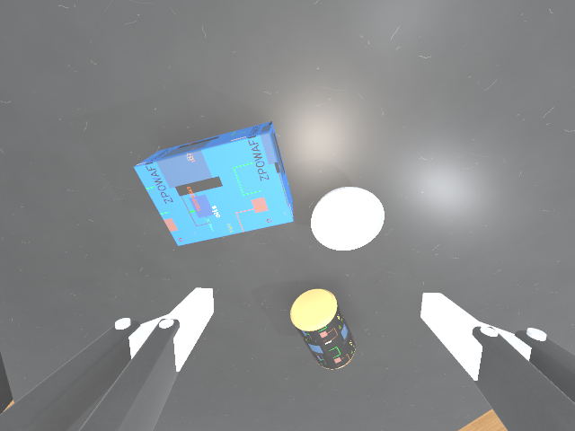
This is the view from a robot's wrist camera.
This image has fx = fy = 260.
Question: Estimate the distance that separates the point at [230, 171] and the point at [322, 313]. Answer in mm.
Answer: 240 millimeters

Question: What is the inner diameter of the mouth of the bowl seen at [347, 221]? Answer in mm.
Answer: 85 millimeters

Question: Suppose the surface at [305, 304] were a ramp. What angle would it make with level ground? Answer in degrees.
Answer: 90°

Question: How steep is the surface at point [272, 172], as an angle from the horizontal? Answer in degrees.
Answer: 0°

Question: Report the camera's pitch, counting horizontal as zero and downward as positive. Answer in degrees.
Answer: 60°

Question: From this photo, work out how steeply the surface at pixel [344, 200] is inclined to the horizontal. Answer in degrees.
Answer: 0°

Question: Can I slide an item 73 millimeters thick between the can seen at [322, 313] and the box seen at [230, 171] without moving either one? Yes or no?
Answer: yes

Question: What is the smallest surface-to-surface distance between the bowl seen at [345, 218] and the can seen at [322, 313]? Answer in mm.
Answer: 94 millimeters

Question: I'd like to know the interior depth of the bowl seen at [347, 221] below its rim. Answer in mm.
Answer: 37 millimeters

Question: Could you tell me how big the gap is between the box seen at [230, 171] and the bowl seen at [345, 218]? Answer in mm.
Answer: 23 millimeters

